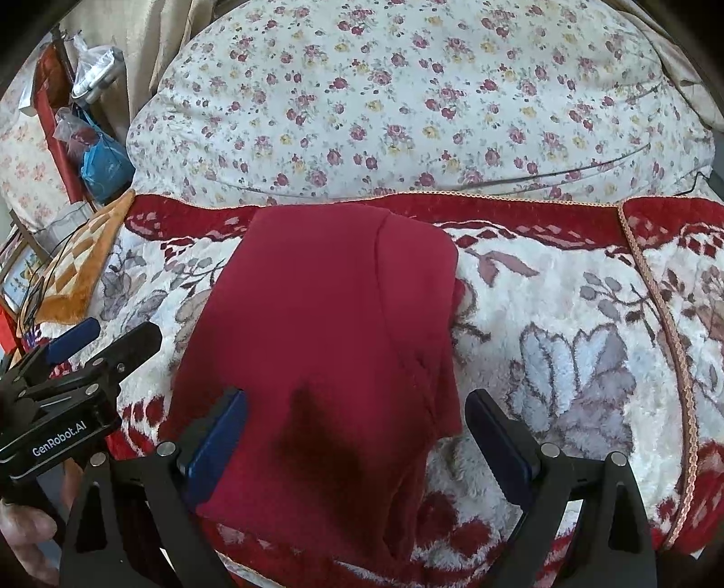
Query: At which pixel can you see a dark red garment, and how far away, in cm?
Result: 326,326, 16.9 cm
Query: Where in the image do you see a plush red-and-white floral blanket, and how far from the camera (in cm)?
Result: 566,317, 20.0 cm
Query: Pixel 141,445 is less than 34 cm from camera, true?
Result: yes
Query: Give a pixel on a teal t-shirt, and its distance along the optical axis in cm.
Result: This photo doesn't show any teal t-shirt.
Query: What's the depth to pixel 289,528?
Result: approximately 10.7 cm
